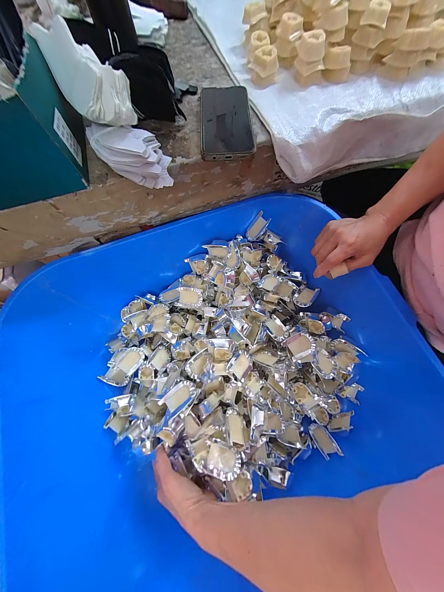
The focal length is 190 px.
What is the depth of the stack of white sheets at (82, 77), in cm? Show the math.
Edges: (28, 27), (136, 124)
Real size ~ 17.2 cm
Apparent size = sqrt((136 - 28)**2 + (124 - 27)**2) = 145 px
Distance from the camera = focal length * real size / apparent size = 190 * 17.2 / 145 = 22.5 cm
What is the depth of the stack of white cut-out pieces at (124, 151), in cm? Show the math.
Edges: (86, 135), (173, 179)
Real size ~ 13.1 cm
Apparent size = sqrt((173 - 86)**2 + (179 - 135)**2) = 97 px
Distance from the camera = focal length * real size / apparent size = 190 * 13.1 / 97 = 25.7 cm
